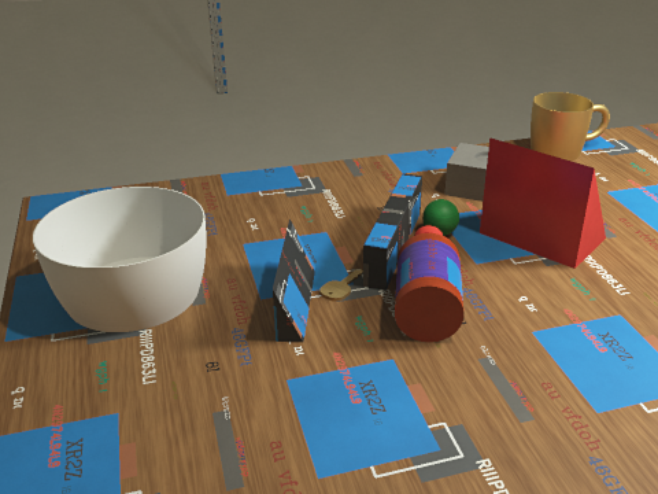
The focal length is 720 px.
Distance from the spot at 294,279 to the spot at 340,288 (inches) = 2.2
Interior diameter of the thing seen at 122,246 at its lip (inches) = 5.7
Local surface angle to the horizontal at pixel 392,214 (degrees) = 1
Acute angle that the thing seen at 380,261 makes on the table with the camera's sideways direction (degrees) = 72
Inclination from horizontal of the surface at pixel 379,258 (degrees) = 90
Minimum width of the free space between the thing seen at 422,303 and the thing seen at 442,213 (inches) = 1.7
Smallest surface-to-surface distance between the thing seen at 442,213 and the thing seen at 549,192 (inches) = 0.9
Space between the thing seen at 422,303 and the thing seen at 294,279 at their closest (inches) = 3.2
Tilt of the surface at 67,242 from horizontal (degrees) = 81
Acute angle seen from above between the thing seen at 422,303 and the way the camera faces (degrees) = 7
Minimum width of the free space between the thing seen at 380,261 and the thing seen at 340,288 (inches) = 0.3
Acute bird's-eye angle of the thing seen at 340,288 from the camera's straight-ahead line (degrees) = 38
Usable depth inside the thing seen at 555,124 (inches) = 2.7
